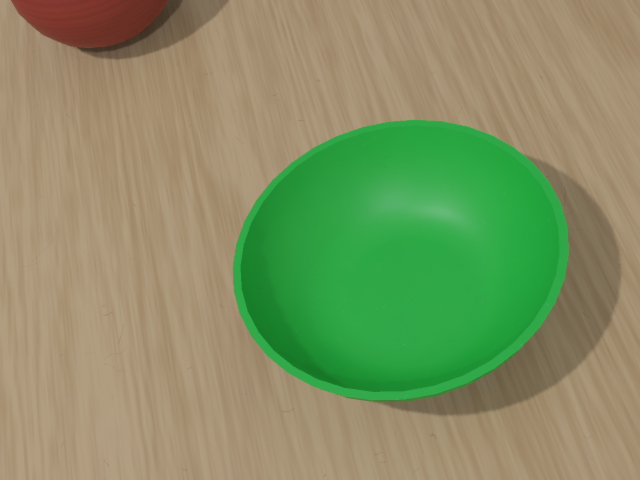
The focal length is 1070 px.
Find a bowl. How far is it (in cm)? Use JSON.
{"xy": [400, 260], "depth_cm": 40.8}
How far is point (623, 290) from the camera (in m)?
0.386
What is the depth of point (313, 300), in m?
0.403
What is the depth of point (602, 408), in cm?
36.1
